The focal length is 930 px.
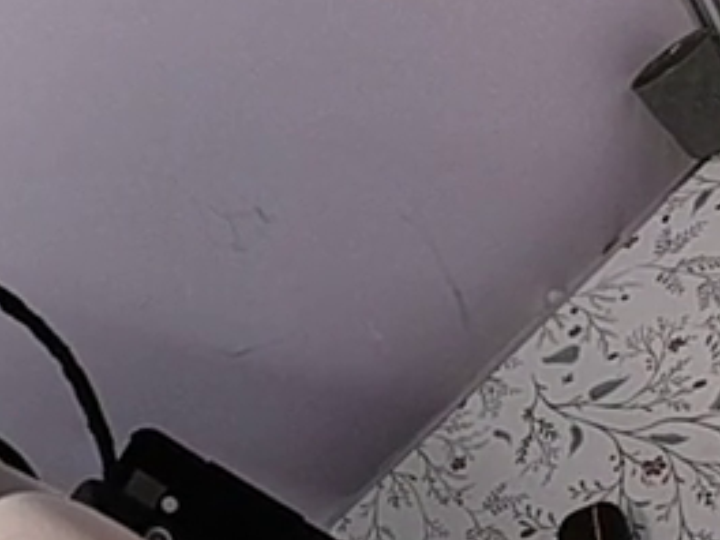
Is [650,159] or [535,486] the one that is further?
[650,159]

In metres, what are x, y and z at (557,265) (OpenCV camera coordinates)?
(0.178, -0.005, 0.827)

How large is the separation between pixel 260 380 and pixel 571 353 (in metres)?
0.246

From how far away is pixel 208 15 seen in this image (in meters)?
0.652

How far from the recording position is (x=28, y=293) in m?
0.648

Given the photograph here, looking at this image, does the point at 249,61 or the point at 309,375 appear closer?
the point at 249,61

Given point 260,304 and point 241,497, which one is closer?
point 241,497

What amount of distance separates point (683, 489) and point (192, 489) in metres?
0.405

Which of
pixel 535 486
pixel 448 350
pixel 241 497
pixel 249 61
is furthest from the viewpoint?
pixel 448 350

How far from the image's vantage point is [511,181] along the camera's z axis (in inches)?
30.99

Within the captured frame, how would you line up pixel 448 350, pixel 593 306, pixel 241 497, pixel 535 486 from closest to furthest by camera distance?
pixel 241 497 < pixel 535 486 < pixel 593 306 < pixel 448 350

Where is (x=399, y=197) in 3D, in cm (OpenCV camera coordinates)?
(3.2, -5.8, 74.9)

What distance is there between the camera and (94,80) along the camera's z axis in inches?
24.87

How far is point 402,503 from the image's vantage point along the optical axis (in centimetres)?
68.1

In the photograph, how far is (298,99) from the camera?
69.6 centimetres

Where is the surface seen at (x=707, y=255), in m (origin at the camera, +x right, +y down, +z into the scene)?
(0.266, -0.014, 0.680)

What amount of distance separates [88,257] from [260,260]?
0.133 m

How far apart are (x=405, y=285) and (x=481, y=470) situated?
0.595 ft

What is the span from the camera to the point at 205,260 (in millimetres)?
696

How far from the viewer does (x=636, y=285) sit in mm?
704

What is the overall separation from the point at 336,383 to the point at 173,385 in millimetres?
138

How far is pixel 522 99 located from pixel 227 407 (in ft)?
1.156

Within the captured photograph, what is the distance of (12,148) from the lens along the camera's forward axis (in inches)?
24.42
